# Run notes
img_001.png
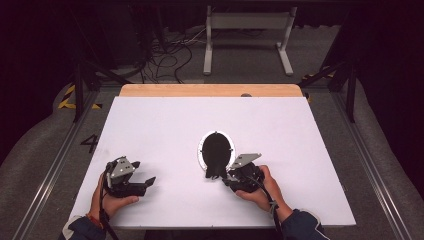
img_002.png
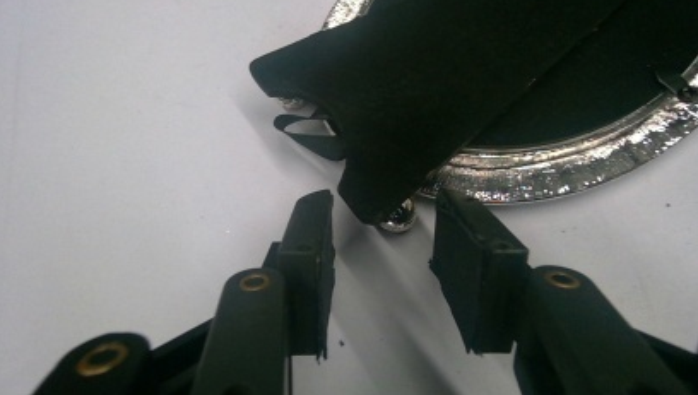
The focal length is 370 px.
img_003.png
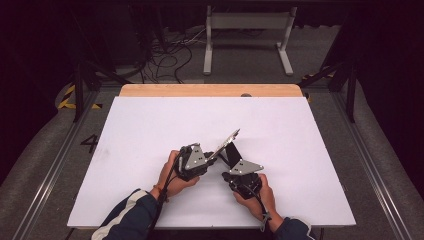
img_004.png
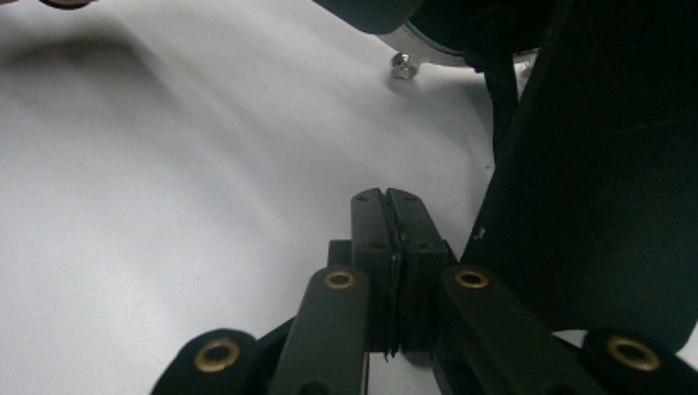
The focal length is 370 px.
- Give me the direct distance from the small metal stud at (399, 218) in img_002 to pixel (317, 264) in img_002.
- 50 mm.
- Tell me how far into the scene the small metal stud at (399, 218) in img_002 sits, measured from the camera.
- 113 mm.
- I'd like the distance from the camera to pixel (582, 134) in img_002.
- 115 mm.
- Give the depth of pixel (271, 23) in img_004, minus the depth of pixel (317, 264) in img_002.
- 111 mm.
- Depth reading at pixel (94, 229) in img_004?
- 118 mm.
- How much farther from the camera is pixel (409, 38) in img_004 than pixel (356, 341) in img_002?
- 24 mm.
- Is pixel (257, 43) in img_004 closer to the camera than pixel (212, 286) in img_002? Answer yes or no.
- No.
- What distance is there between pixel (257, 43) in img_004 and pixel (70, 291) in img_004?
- 123 mm.
